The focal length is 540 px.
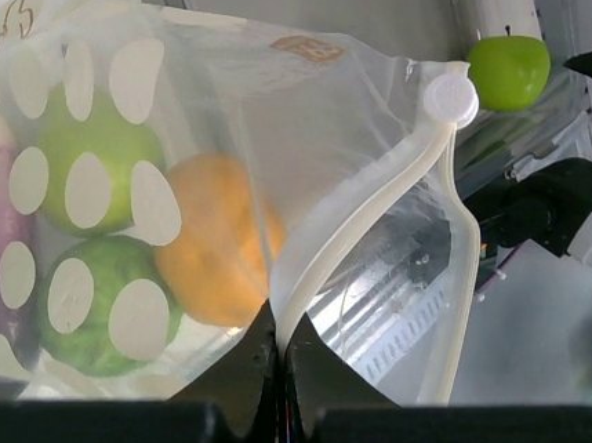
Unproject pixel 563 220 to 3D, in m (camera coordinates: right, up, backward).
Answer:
(0.232, 0.002, -0.473)

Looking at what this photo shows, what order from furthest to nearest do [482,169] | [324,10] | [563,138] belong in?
[563,138], [482,169], [324,10]

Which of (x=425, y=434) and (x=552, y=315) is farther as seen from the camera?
(x=552, y=315)

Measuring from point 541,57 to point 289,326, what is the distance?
501 mm

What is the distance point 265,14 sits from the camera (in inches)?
16.27

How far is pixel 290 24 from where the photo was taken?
0.43 meters

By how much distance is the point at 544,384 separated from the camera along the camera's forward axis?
72.8 cm

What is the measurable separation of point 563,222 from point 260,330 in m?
0.43

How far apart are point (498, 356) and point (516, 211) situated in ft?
0.78

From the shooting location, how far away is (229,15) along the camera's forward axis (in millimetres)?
393

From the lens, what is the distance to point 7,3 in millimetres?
298

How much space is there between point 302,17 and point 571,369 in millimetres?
638

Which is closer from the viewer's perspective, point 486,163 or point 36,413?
point 36,413

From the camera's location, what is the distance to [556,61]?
66.9 cm

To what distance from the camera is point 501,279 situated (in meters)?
0.64

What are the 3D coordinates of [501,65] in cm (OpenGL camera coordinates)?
(19.4, 14.8, -51.8)

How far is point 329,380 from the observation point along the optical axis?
0.291 feet
